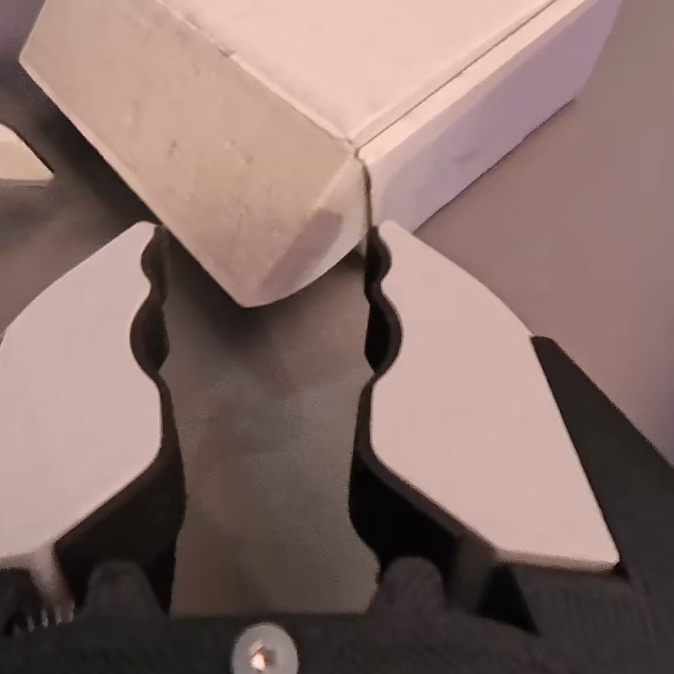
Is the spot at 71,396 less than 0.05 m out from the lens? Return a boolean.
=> false
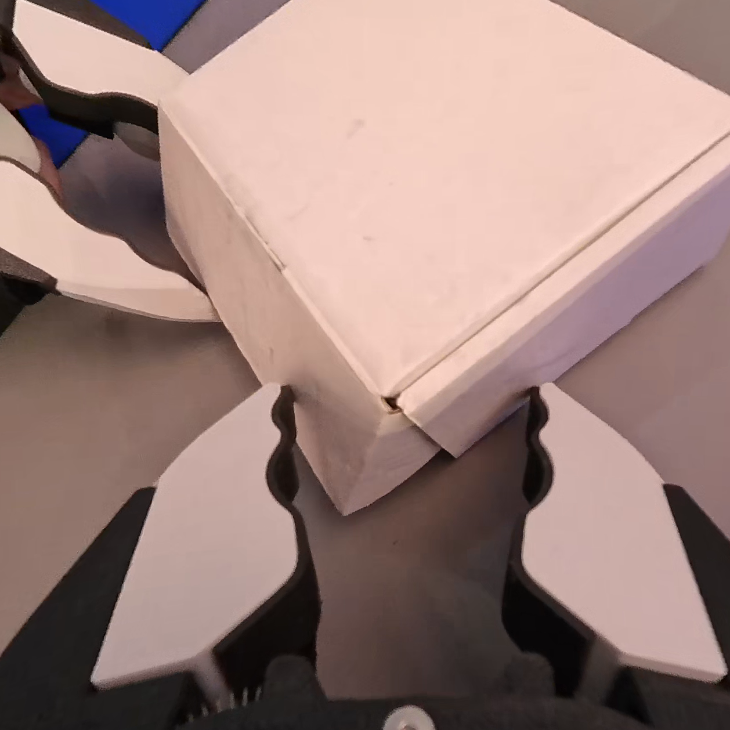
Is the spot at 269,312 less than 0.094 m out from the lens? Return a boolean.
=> false
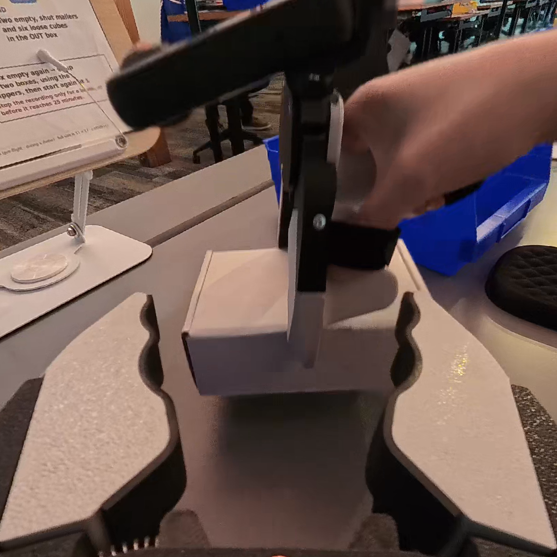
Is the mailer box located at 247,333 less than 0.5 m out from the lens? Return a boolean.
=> true
